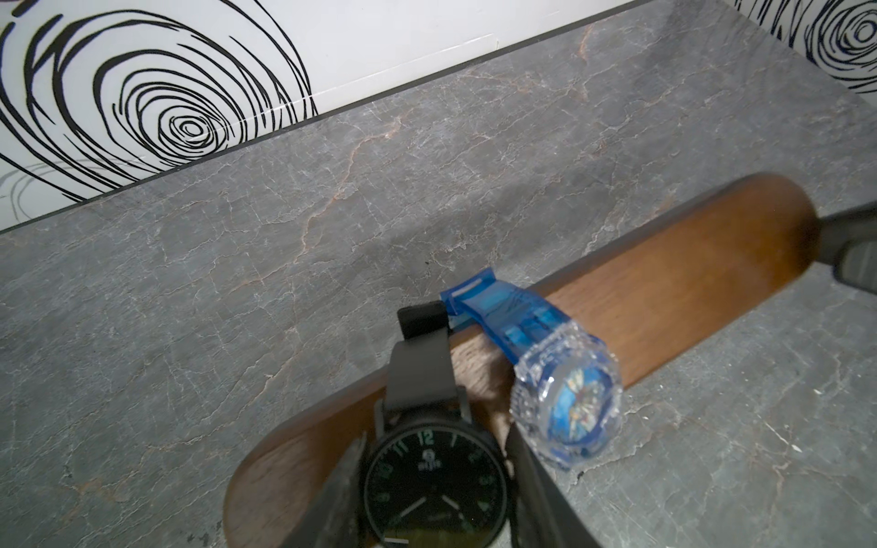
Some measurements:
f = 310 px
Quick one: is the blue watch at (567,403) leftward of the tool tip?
No.
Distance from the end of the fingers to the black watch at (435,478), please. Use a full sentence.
The black watch at (435,478) sits 0.6 in from the gripper's fingertips.
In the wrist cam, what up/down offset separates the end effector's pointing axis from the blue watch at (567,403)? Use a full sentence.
In the wrist view, the vertical jog that puts the tool tip in line with the blue watch at (567,403) is 0.6 in up.
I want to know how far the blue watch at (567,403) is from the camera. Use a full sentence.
The estimated depth of the blue watch at (567,403) from the camera is 3.7 in.
